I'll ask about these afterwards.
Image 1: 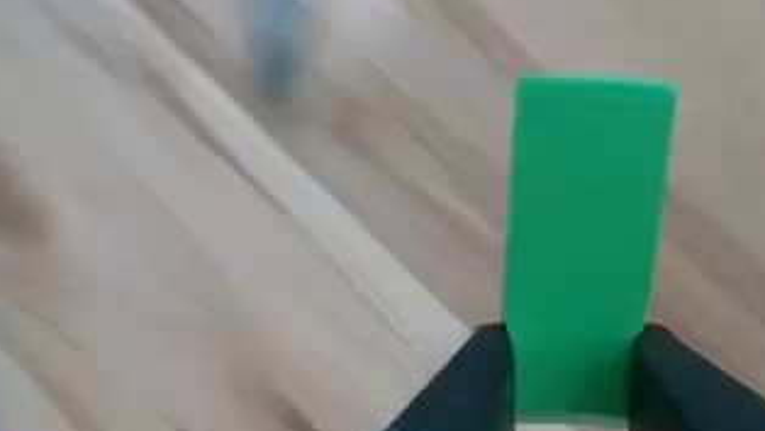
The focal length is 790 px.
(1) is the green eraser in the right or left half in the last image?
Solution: right
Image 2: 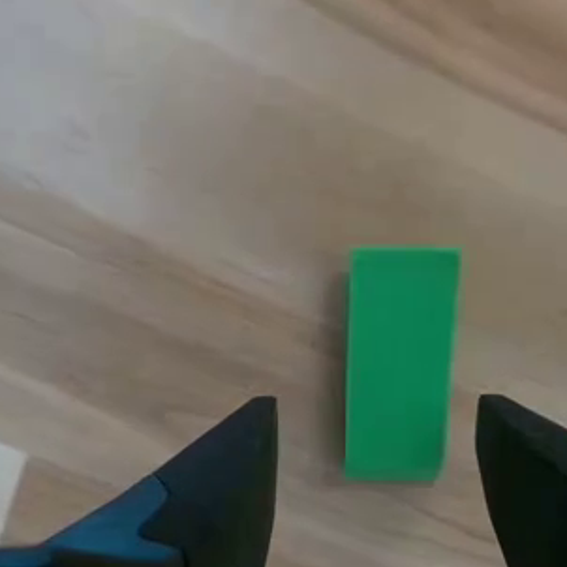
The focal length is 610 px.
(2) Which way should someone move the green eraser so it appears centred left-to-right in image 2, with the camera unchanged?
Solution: left
